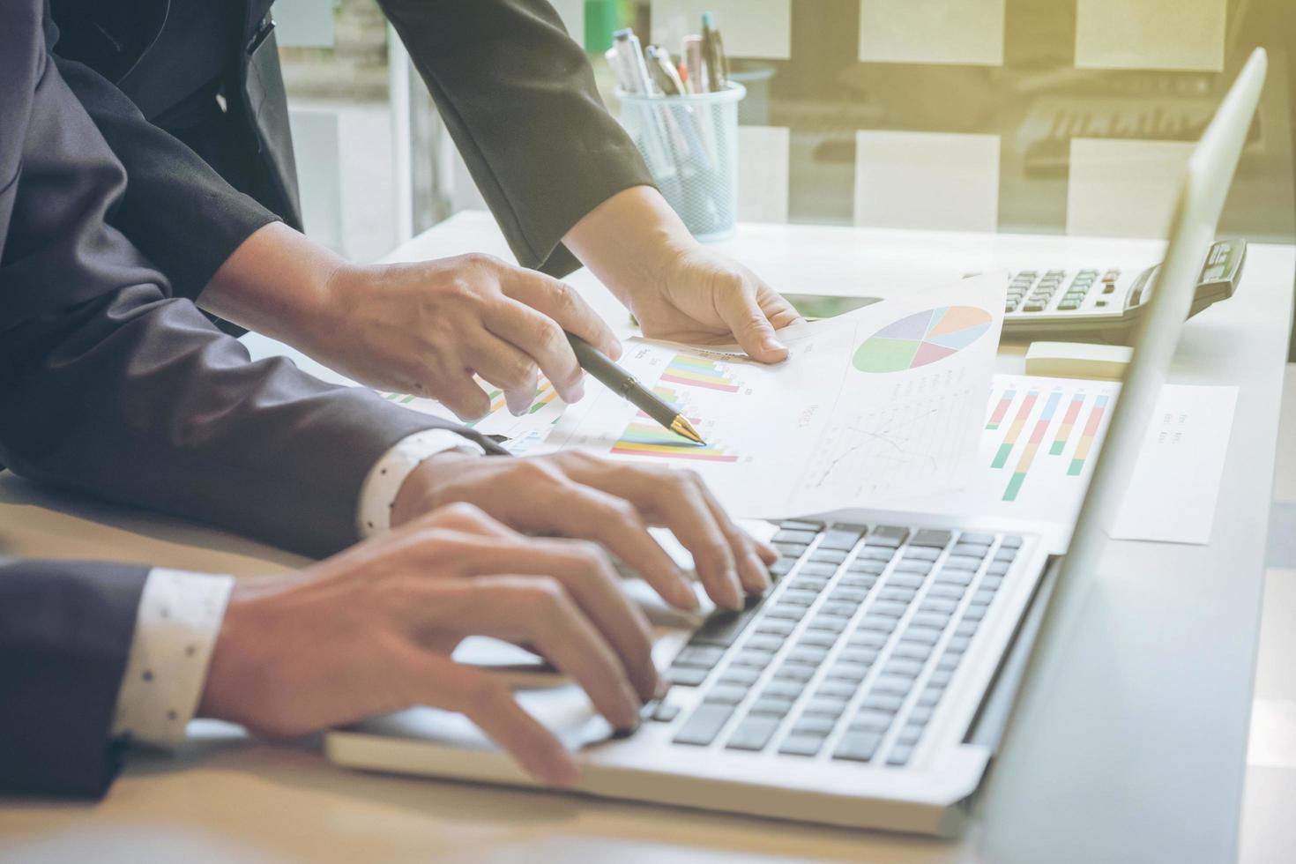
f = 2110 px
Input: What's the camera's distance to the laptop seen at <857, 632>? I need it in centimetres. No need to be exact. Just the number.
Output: 74
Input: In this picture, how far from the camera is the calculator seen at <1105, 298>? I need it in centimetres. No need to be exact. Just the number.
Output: 117
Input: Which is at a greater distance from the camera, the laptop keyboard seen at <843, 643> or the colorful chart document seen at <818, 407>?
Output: colorful chart document
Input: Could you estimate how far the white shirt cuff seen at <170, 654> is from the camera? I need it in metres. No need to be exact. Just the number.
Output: 0.70
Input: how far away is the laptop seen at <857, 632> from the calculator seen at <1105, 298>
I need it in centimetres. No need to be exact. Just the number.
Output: 49
